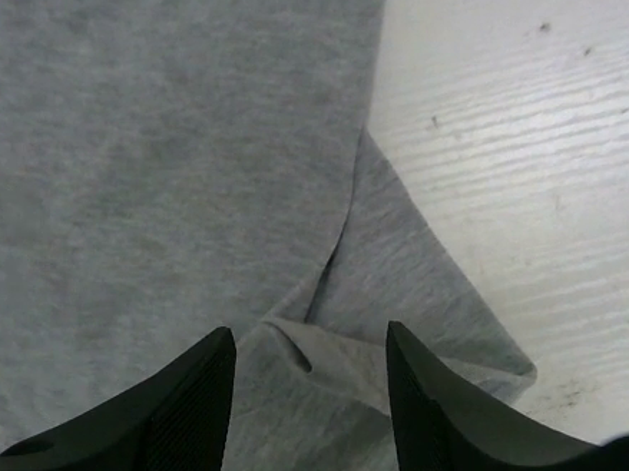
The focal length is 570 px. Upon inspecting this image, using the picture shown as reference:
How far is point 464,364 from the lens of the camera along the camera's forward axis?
0.178 m

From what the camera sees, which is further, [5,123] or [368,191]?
[5,123]

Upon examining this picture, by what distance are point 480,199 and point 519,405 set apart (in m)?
0.067

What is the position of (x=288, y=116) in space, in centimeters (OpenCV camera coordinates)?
(-0.9, -4.1, 19.6)

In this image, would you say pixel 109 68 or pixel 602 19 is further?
pixel 109 68

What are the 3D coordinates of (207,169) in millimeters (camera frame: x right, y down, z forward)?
(-38, -23, 201)

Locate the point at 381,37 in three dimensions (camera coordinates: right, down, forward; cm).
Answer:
(2.2, -6.5, 18.9)

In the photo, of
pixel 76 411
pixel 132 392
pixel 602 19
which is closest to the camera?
pixel 132 392

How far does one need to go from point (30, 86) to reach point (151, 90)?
5.2cm

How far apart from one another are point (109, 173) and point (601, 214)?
6.61 inches

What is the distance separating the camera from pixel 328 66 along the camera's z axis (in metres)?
0.193

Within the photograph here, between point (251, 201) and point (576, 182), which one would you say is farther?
point (251, 201)

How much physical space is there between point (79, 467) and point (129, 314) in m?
0.152

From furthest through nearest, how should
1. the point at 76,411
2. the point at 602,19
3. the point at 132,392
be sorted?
1. the point at 76,411
2. the point at 602,19
3. the point at 132,392

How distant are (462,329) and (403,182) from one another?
5.2 centimetres

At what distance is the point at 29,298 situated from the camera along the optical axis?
0.217 meters

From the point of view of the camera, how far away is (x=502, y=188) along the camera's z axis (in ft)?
0.584

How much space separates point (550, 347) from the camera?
173 mm

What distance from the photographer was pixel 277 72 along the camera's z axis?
0.197m

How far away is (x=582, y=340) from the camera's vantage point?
0.171 metres

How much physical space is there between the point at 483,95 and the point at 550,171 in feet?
0.105

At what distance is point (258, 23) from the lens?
0.199 meters

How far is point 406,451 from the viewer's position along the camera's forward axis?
0.112 meters
